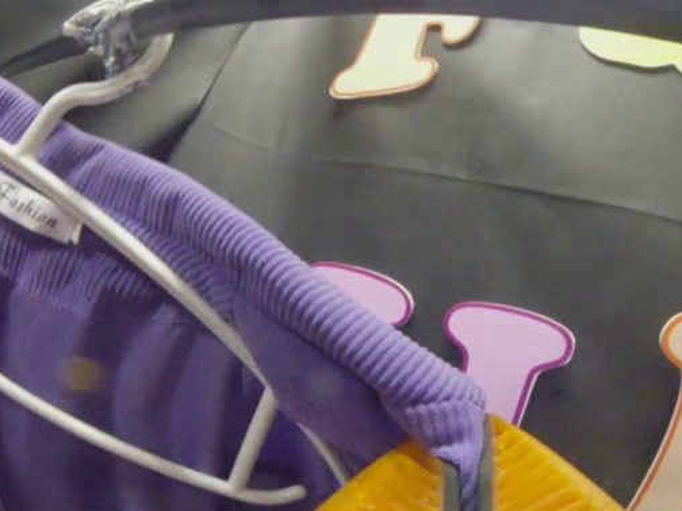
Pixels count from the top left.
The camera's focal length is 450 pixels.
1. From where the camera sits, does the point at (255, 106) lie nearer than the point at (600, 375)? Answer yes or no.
no
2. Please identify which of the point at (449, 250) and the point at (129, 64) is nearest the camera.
the point at (129, 64)
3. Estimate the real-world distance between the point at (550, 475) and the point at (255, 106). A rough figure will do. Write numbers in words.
sixty-seven centimetres
